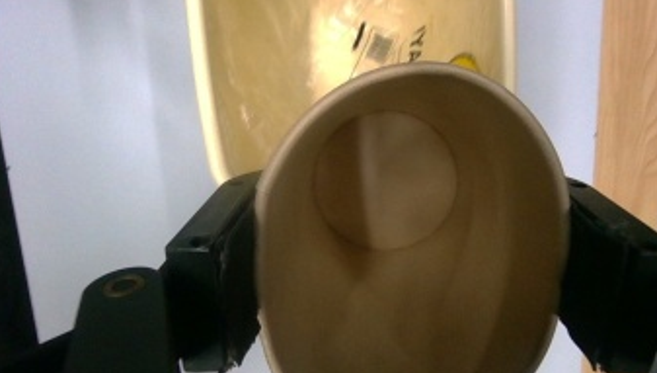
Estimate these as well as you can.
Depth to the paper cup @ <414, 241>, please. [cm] 16.5 cm
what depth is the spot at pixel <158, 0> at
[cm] 33.2 cm
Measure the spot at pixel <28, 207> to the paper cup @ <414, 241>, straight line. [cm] 33.0 cm
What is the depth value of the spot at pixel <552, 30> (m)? 0.356 m
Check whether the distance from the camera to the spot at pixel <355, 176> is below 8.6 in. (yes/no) yes
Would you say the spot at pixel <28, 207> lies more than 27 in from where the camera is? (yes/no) no
